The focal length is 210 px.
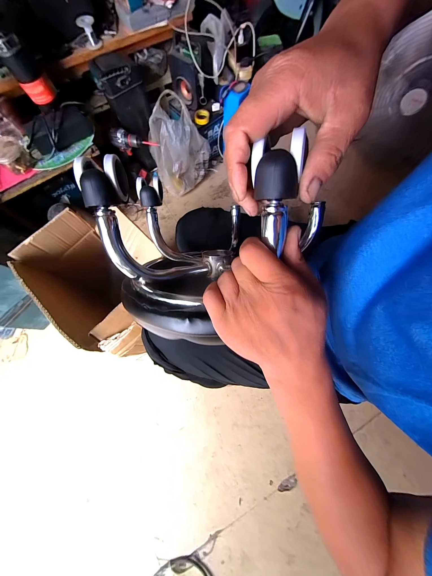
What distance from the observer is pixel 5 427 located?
754mm

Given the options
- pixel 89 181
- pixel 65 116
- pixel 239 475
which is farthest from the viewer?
pixel 239 475

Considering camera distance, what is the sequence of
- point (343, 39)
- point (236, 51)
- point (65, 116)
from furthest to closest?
point (236, 51), point (65, 116), point (343, 39)

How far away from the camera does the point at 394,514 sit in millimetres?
189

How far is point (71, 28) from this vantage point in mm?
627

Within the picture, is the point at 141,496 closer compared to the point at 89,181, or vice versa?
the point at 89,181

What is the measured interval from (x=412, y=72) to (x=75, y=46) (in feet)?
3.799

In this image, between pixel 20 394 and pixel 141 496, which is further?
pixel 20 394

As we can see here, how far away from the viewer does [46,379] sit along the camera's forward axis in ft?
2.578

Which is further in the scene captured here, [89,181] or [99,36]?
[99,36]

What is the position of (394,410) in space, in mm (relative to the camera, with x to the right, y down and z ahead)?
(190, 130, 221)

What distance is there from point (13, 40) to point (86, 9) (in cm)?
24.7

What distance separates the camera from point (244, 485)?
2.220 ft

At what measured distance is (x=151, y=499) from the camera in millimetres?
685

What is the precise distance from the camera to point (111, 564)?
26.45 inches

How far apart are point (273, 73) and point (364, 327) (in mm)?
266

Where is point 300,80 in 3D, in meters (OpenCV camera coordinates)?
(0.056, -0.136, 0.137)

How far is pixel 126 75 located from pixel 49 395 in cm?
113.6

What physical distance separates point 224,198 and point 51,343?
0.935 meters

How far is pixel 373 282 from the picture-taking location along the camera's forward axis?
9.57 inches

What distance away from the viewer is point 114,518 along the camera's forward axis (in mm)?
692

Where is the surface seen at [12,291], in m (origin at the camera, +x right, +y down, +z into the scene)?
(-0.622, 0.012, 0.635)

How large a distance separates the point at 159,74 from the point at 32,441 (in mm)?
1454
